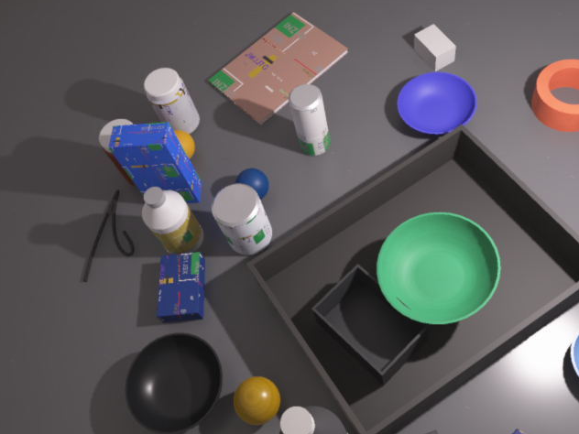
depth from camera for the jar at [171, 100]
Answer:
105.1 centimeters
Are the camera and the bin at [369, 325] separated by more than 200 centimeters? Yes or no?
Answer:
no
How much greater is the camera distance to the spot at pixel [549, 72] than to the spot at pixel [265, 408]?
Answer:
18.9 centimeters
